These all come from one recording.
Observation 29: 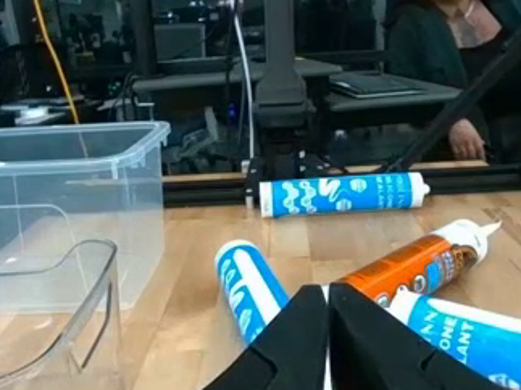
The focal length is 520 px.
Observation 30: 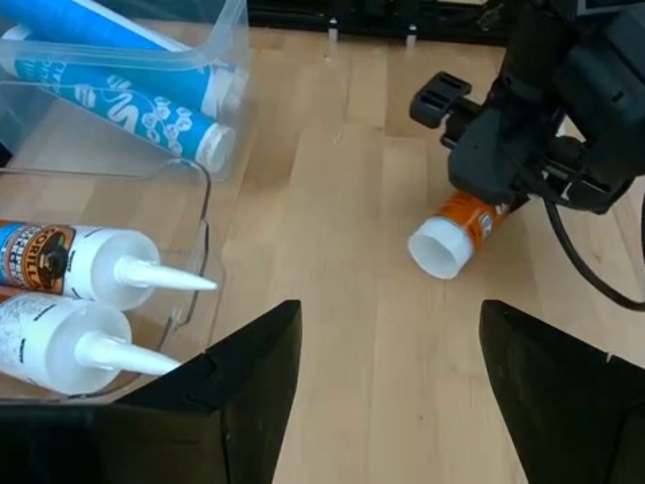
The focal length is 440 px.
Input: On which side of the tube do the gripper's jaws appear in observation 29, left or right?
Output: Left
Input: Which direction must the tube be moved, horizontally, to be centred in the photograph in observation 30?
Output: Right
